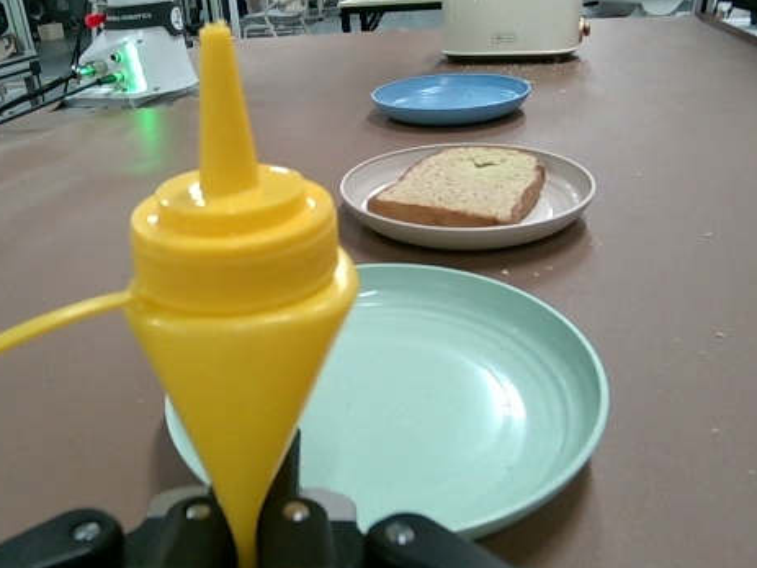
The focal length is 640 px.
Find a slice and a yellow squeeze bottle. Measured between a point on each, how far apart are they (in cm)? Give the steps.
Slice: pixel (473, 184), depth ≈ 51.0 cm
Yellow squeeze bottle: pixel (244, 285), depth ≈ 10.1 cm
Offset across the image ≈ 15.1 cm
Depth offset = 51.0 - 10.1 = 40.9 cm
Total distance = sqrt(offset across the image^2 + depth offset^2) = sqrt(15.1^2 + 40.9^2) = 43.6 cm
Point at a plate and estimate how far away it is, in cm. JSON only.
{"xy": [461, 419], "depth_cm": 28.6}
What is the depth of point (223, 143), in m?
0.11
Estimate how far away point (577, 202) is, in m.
0.48
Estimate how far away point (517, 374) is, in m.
0.31
